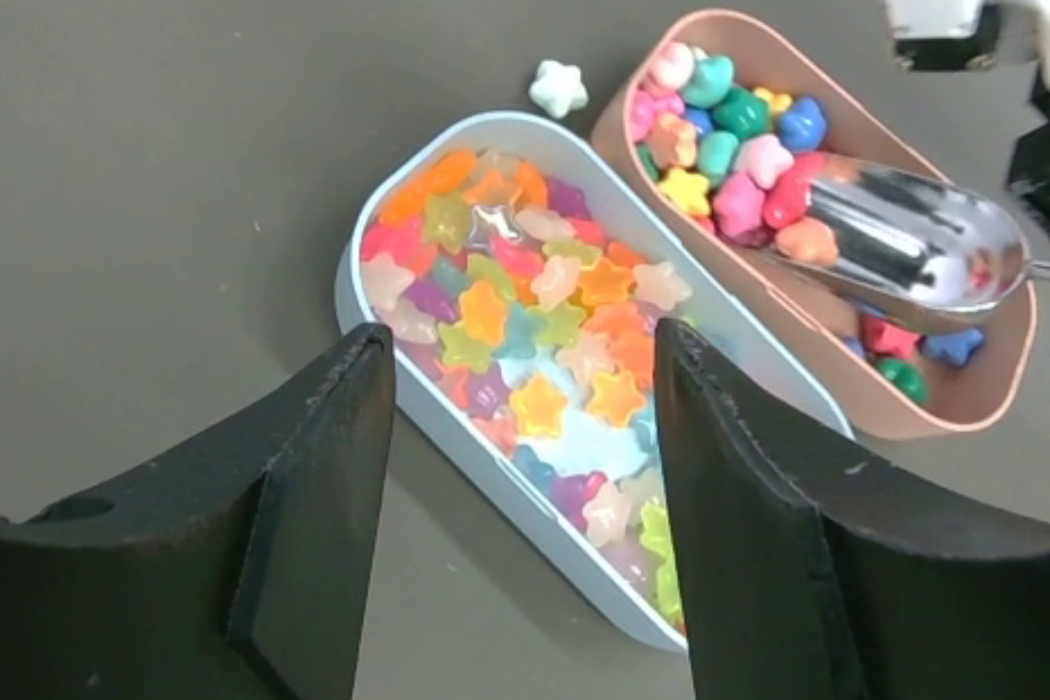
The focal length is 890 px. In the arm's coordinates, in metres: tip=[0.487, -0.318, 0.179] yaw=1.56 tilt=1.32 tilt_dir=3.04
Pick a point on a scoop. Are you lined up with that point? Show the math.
Scoop: pixel (933, 251)
Spot straight below the gripper: (364, 479)
Error right in the image ≈ 0.199 m
Error up in the image ≈ 0.086 m
Image right, in the arm's axes = (cos(yaw), sin(yaw)) = (cos(1.56), sin(1.56)) = (0.011, 1.000)
Image up, in the arm's axes = (-sin(yaw), cos(yaw)) = (-1.000, 0.011)
Move = error right · image right + error up · image up = 0.199 · (0.011, 1.000) + 0.086 · (-1.000, 0.011) = (-0.084, 0.200) m
New position = tip + move = (0.487, -0.318) + (-0.084, 0.200) = (0.403, -0.118) m
Length of the move = √((-0.084)² + 0.200²) = 0.217 m
Lined up (within 0.02 m)? 0.217 ≥ 0.02, so no
